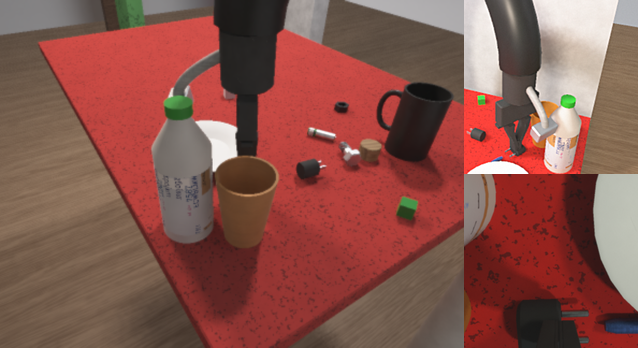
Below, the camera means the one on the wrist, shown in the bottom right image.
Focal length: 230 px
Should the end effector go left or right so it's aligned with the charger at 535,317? Easy: left.
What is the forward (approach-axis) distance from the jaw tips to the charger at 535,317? Approx. 0.9 cm.
